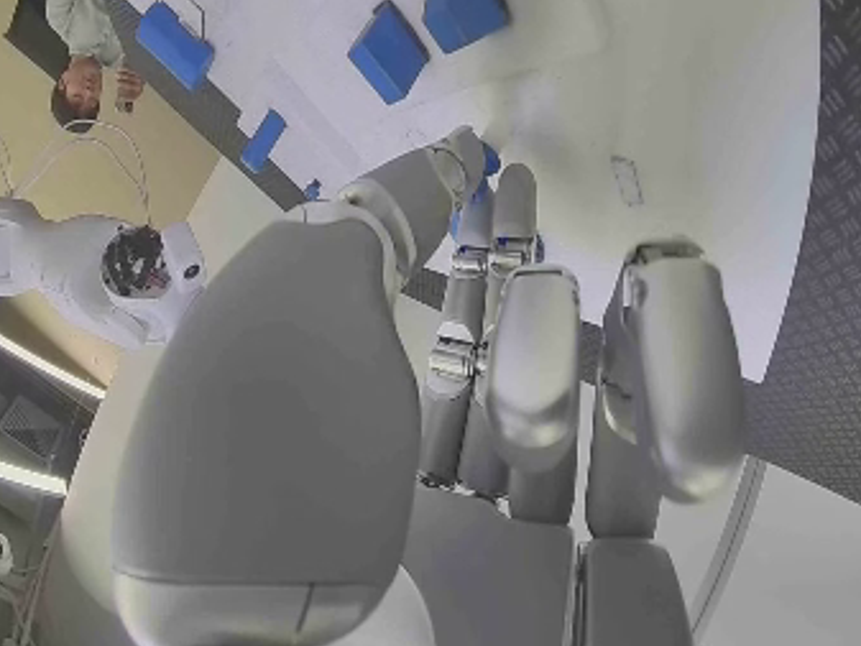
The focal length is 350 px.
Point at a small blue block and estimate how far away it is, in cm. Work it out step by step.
Location: (387, 52)
Edges: (366, 25), (413, 83)
Apparent size = √((413 - 366)² + (83 - 25)²) = 75 px
Real size ≈ 2.1 cm
Depth = focal length × real size / apparent size = 350 × 2.1 / 75 = 9.8 cm
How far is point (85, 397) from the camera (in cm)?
214.8
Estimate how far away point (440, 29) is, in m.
0.07
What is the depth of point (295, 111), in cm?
20.5
